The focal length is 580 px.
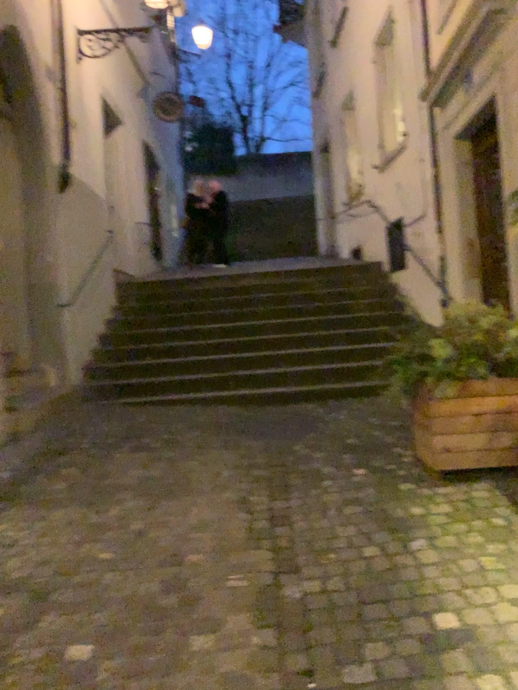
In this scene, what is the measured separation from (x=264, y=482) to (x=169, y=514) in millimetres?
649

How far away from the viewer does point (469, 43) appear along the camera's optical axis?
4062 mm

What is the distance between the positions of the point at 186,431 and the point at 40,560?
1968mm

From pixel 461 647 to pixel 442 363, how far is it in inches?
62.4

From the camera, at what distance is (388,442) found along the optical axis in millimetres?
3975

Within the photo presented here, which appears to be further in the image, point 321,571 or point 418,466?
point 418,466

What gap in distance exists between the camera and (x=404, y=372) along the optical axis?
3.29 m

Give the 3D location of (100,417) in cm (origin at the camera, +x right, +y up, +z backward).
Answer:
(-134, -68, -491)

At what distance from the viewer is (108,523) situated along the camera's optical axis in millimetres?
3049

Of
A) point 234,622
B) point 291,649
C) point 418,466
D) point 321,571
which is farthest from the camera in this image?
point 418,466

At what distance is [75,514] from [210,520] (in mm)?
777

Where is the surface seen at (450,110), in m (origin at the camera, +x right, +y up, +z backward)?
(1.53, 1.81, -4.60)

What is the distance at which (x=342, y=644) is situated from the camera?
1985mm

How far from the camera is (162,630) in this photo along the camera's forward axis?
211 centimetres

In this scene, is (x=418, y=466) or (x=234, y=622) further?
(x=418, y=466)

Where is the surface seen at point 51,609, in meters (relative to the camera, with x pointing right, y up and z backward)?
(-0.82, -1.08, -2.30)

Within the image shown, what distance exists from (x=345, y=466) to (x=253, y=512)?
2.63 feet

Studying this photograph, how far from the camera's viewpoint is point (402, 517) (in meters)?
2.80

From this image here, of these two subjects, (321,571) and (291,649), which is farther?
(321,571)

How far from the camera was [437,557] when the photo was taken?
240 cm

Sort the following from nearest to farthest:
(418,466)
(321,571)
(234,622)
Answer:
(234,622) → (321,571) → (418,466)

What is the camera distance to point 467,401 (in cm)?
305

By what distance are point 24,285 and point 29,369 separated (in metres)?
0.66
